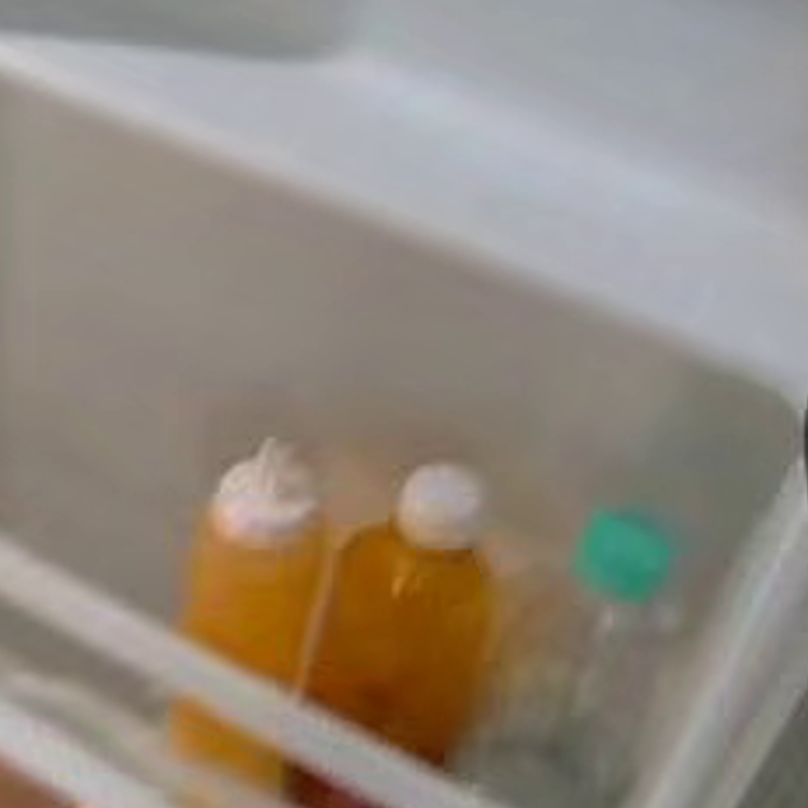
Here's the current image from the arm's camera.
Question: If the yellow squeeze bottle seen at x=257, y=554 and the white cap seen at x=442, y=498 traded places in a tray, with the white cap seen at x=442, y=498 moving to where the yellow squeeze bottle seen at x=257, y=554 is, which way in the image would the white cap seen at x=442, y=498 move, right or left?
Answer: left

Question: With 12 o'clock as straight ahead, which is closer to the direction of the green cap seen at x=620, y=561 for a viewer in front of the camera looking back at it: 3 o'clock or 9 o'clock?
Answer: 9 o'clock

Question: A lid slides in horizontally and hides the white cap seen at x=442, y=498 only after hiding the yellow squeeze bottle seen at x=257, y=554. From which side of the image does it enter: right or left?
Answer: left

